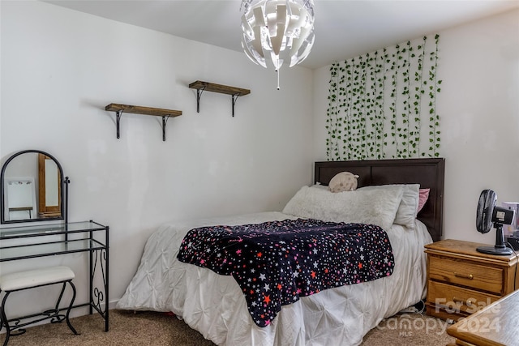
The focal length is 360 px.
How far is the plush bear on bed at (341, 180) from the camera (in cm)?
335.0
